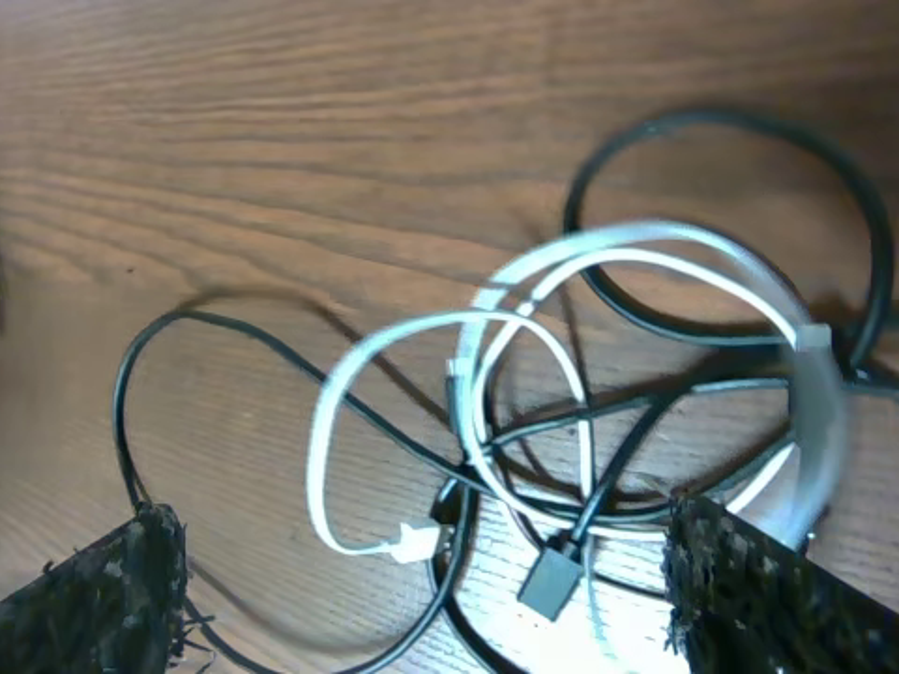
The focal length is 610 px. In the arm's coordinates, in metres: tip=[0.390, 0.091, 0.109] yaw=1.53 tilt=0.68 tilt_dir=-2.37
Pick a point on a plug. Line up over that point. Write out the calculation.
Plug: pixel (555, 577)
Spot straight below the gripper: (601, 447)
Offset right in the image: about -0.015 m
Offset up in the image: about -0.046 m
Image right, in the arm's axes = (cos(yaw), sin(yaw)) = (cos(1.53), sin(1.53)) = (0.041, 0.999)
Image up, in the arm's axes = (-sin(yaw), cos(yaw)) = (-0.999, 0.041)
Move = offset right * image right + offset up * image up = -0.015 * (0.041, 0.999) + (-0.046) * (-0.999, 0.041) = (0.045, -0.017) m
Target = tip + move = (0.390, 0.091) + (0.045, -0.017) = (0.435, 0.074) m
Distance to move = sqrt(0.045^2 + (-0.017)^2) = 0.048 m
Lined up before the move (within 0.02 m)? 0.048 >= 0.02, so no
